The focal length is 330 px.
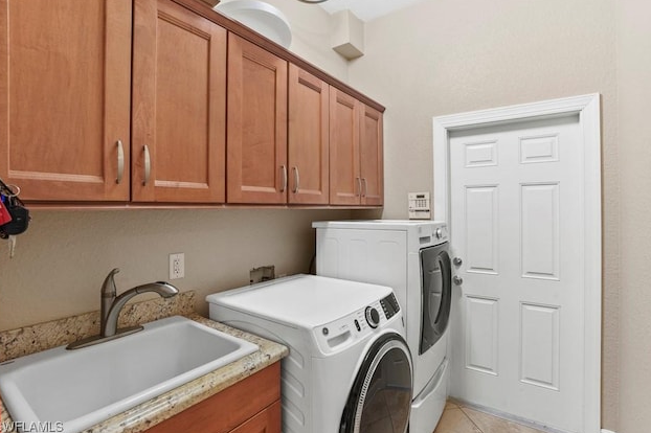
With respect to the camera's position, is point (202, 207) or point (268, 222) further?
point (268, 222)

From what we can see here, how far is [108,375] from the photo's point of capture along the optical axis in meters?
1.20

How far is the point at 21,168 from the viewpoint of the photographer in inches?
33.5

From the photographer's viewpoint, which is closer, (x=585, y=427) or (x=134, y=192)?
(x=134, y=192)

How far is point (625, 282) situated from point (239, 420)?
2120 mm

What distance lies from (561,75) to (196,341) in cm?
248

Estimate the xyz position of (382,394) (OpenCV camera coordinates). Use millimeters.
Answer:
(232, 724, 1358)

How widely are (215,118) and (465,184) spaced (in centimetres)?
179

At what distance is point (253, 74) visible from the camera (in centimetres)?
148

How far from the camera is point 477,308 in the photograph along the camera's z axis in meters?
2.34

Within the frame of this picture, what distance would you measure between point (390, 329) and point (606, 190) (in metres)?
1.53

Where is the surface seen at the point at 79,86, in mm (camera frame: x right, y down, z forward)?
(-701, -370, 953)

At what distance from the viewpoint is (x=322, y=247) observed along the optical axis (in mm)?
2088

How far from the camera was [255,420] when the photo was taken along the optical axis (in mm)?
1118

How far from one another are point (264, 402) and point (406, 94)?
7.45 feet

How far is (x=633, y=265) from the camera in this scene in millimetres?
1828

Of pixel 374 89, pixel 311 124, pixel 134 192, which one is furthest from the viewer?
pixel 374 89

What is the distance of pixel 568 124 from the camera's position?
2.05 metres

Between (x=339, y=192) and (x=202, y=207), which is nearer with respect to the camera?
(x=202, y=207)

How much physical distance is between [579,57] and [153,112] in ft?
7.63

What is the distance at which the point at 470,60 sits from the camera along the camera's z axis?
91.4 inches

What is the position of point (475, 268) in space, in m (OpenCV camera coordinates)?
(1.05, 0.36, 2.34)

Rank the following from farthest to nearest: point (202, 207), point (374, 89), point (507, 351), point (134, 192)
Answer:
point (374, 89) > point (507, 351) > point (202, 207) > point (134, 192)
